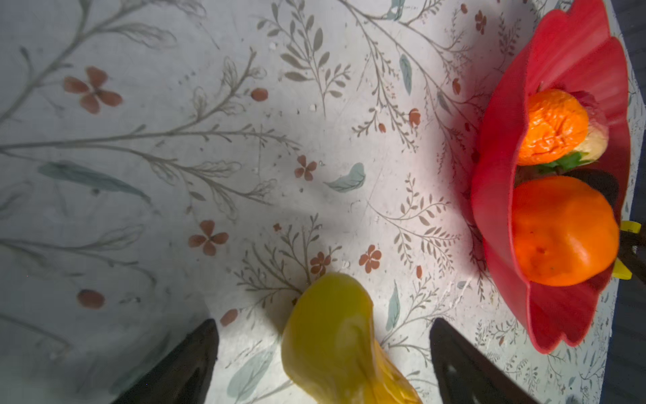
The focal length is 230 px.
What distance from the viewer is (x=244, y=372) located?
110mm

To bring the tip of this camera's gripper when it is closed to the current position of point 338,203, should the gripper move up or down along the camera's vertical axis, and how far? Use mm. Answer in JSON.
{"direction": "up", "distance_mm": 50}

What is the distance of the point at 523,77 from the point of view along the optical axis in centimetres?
12.4

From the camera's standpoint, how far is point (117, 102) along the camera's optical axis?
82 millimetres

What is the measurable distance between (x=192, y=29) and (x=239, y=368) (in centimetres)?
14.1

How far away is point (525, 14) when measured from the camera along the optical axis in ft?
0.712

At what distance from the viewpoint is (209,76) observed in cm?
9.5

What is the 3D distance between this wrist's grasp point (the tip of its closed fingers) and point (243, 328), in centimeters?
4.0

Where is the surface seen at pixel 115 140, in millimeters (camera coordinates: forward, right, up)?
(82, -76, 21)

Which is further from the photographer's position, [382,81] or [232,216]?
[382,81]

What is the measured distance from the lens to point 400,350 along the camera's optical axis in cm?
16.2

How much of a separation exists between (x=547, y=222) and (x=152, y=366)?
23.9 centimetres

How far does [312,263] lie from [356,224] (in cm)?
3.5

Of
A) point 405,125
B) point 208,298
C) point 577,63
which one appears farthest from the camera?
point 577,63

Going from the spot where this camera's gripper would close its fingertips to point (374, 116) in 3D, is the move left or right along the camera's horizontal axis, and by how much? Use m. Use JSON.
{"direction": "right", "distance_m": 0.032}

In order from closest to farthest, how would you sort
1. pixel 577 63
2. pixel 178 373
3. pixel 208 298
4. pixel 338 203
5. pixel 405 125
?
pixel 178 373 → pixel 208 298 → pixel 338 203 → pixel 405 125 → pixel 577 63

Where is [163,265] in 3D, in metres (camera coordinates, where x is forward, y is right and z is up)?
(0.092, -0.065, -0.024)

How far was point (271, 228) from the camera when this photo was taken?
0.367 feet

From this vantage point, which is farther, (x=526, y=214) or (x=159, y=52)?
(x=526, y=214)

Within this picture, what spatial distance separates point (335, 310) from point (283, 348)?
0.029 meters

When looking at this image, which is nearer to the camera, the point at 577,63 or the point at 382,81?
the point at 382,81

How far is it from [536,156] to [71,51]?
271 mm

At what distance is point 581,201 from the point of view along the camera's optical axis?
6.02 inches

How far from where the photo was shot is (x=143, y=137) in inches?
3.39

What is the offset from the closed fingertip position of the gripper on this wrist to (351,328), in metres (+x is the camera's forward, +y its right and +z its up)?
(0.001, 0.013, 0.001)

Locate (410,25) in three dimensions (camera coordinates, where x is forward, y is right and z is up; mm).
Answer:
(148, 57, 107)

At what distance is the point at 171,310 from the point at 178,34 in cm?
10.4
